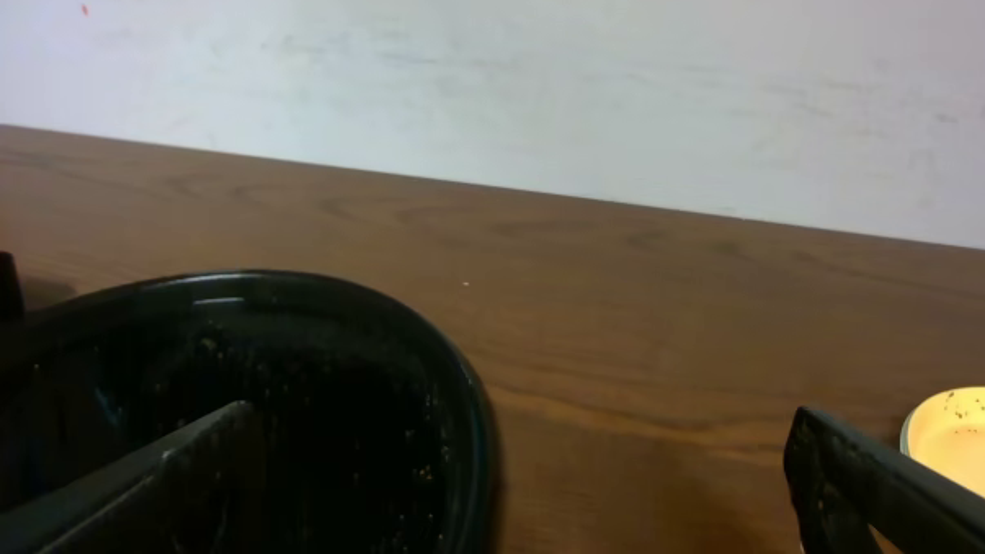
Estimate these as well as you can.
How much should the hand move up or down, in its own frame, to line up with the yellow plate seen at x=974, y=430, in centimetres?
Go 15.4 cm down.

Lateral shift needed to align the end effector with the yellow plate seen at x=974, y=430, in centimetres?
27.2 cm to the right.

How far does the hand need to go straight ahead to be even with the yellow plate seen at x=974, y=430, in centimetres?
I'd say 17.3 cm.

